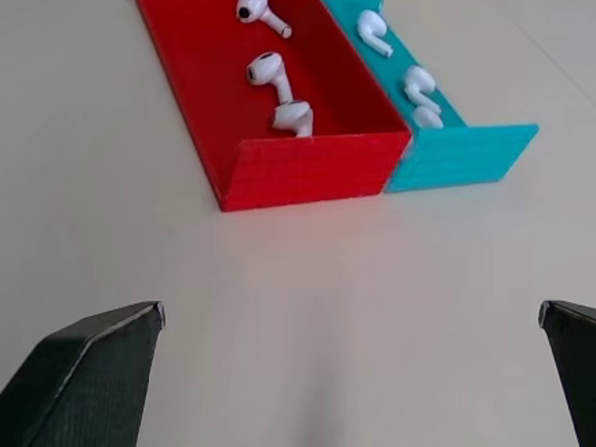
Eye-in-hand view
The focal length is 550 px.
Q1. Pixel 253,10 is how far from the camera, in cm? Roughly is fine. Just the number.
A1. 30

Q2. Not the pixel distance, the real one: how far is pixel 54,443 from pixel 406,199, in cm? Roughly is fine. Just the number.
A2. 21

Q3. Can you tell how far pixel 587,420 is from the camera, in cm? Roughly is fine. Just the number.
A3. 8

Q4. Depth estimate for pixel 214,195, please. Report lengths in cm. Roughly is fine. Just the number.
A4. 23

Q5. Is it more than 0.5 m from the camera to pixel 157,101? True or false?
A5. false

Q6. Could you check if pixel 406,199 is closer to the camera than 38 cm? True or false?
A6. true

